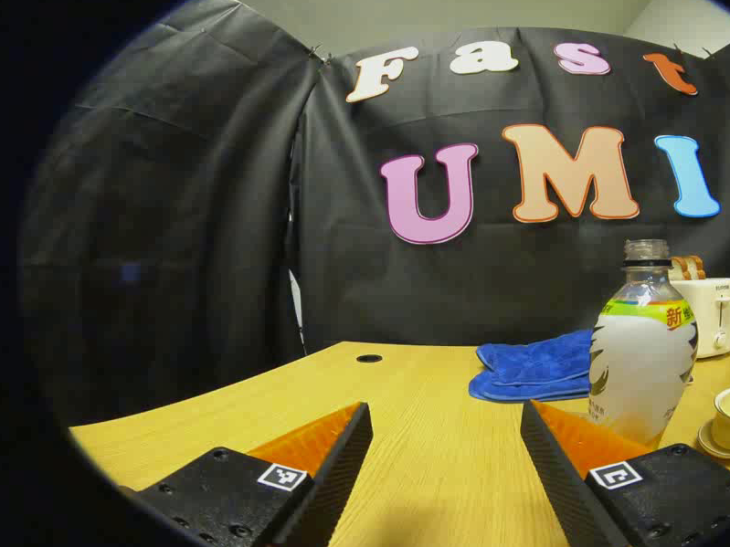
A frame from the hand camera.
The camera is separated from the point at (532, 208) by 625 mm.
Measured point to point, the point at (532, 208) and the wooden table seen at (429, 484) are 698 mm apart.
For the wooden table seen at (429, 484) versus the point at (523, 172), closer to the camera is the wooden table seen at (429, 484).
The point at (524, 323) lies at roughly 648 mm from the camera.
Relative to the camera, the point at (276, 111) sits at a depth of 846 mm.
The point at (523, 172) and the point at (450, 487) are 765 mm apart.
